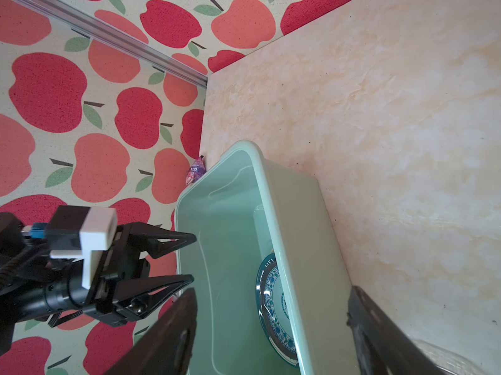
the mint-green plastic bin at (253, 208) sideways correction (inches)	left: 1.8
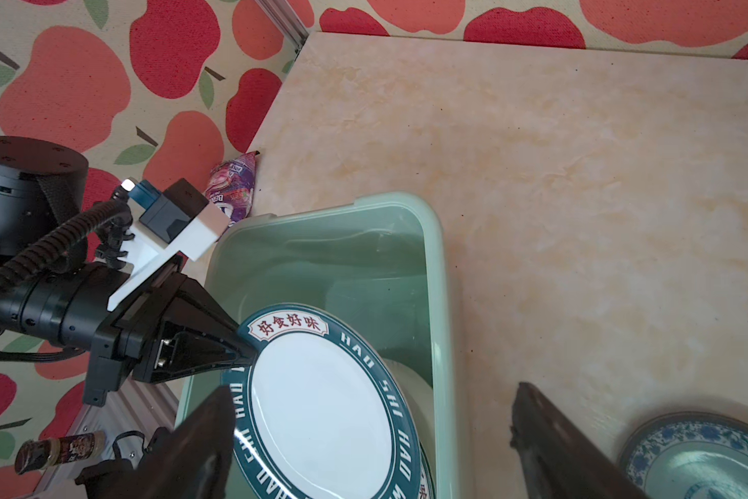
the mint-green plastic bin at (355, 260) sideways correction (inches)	left: 0.8
